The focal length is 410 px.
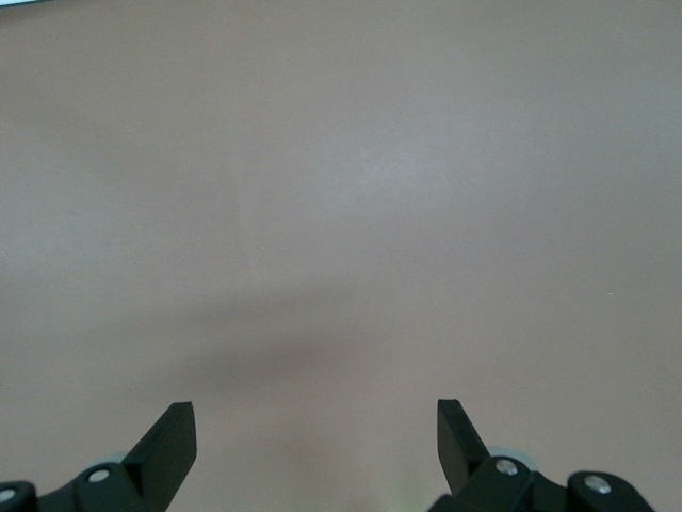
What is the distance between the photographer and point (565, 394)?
0.685 m

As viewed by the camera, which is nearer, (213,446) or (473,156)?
(473,156)

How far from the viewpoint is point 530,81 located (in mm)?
632

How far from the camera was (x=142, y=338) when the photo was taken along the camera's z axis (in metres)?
0.675

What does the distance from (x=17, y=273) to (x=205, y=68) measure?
0.449 metres

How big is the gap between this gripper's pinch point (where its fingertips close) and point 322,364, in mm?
530

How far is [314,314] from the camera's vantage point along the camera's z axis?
67.2 cm

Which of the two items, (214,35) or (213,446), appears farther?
(213,446)

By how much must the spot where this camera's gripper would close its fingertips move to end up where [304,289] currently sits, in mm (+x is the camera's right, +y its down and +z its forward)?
(-53, -8, 504)

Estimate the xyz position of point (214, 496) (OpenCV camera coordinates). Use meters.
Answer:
(-0.223, 0.412, 0.706)

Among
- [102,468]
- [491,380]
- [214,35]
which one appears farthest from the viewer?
[491,380]

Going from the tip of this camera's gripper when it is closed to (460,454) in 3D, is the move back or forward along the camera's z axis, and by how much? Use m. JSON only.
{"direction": "back", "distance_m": 0.046}

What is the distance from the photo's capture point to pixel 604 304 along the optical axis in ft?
2.193

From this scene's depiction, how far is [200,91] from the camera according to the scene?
63.4 centimetres

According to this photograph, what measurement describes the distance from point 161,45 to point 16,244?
1.295 feet

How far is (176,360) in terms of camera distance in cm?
67.9

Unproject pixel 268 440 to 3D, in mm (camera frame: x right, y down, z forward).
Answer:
(-128, 308, 695)

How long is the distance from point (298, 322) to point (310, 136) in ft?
0.977

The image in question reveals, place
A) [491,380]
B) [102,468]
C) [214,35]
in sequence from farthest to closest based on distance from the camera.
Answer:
[491,380]
[214,35]
[102,468]

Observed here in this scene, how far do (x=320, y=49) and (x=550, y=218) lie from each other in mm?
446

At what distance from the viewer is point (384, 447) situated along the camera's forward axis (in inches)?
27.39

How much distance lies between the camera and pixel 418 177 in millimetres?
649

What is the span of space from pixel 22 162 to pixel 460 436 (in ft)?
2.562

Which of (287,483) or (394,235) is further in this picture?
(287,483)

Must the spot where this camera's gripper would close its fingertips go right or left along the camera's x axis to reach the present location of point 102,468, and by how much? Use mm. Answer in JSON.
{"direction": "left", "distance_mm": 53}

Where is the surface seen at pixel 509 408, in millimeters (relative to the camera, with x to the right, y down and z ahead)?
(279, 252, 687)

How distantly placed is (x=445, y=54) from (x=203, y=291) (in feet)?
1.746
